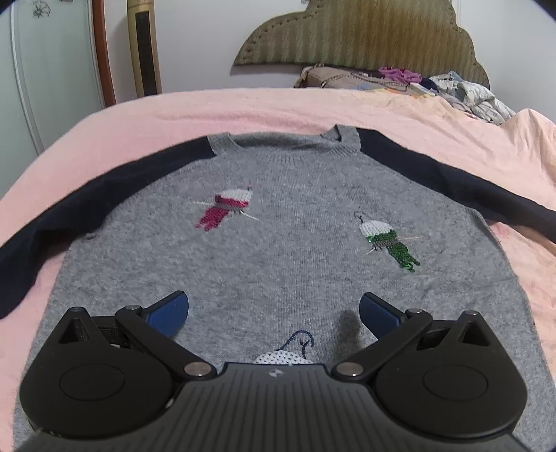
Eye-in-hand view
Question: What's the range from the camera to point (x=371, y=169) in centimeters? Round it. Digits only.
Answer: 31

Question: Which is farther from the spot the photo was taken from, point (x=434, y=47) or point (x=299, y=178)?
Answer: point (x=434, y=47)

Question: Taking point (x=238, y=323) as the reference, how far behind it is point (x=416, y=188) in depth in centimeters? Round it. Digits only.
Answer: 13

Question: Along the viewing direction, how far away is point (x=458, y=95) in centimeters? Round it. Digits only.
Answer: 99

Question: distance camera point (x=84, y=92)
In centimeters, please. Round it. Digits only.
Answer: 94

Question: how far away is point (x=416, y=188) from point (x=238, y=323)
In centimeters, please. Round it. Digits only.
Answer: 26

